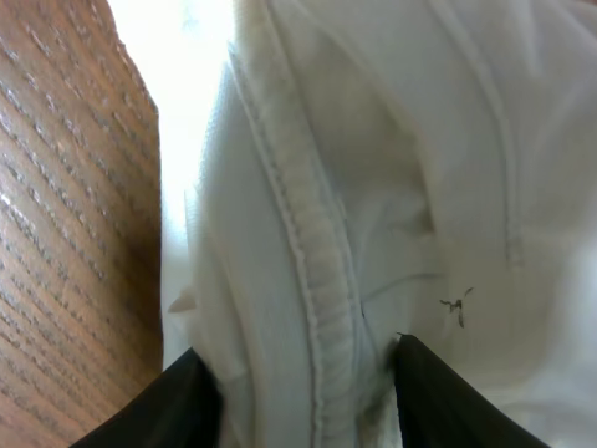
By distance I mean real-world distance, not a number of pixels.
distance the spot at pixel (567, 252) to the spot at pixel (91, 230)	117 millimetres
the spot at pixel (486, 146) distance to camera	91 millimetres
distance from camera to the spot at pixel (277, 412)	80 millimetres
